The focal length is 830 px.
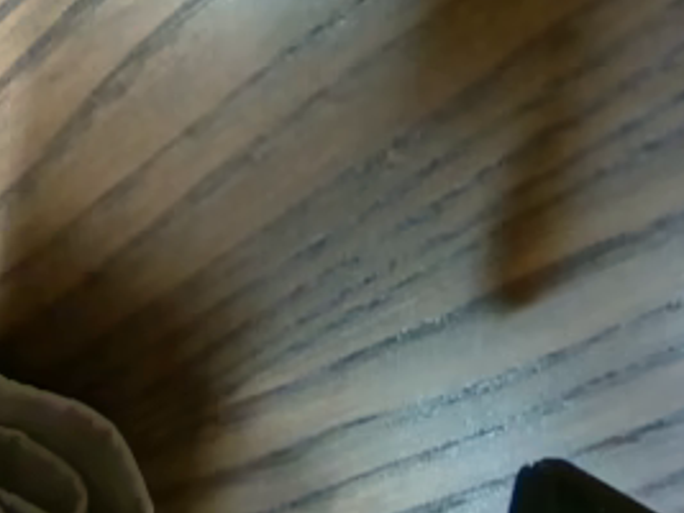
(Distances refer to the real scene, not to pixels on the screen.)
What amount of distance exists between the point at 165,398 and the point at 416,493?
4.1cm

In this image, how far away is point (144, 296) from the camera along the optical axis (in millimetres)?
125

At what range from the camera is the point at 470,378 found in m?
0.126

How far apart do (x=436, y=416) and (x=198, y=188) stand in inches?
1.91

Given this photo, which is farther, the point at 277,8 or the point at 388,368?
the point at 388,368

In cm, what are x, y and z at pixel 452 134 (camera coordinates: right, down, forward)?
(1.3, -1.6, 11.0)

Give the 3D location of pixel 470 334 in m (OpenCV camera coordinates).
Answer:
(0.017, 0.011, 0.123)

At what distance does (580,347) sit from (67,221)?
0.244ft

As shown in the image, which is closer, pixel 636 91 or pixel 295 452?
pixel 636 91

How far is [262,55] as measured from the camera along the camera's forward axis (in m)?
0.107

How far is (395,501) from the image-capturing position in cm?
13.7

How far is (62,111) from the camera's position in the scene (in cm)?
11.3

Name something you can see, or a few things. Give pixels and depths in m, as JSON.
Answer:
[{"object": "hem", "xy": [6, 493], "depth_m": 0.126}]

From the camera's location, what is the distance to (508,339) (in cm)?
12.3

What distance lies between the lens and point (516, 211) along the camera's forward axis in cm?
11.4

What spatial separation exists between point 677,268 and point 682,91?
23 mm

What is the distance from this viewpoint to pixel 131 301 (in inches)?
4.94
